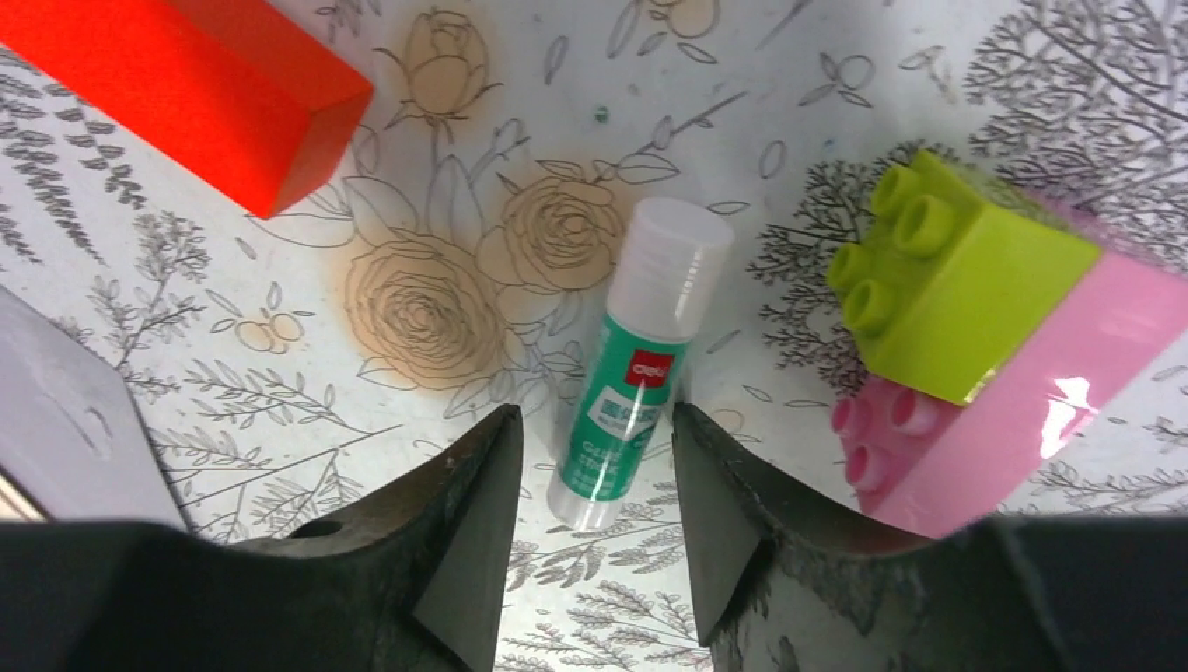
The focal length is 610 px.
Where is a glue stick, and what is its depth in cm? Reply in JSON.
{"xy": [678, 241], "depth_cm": 11.3}
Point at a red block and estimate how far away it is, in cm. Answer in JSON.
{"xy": [203, 70], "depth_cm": 9.5}
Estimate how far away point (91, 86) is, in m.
0.10
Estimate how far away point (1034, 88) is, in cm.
10.4
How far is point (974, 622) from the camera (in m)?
0.04
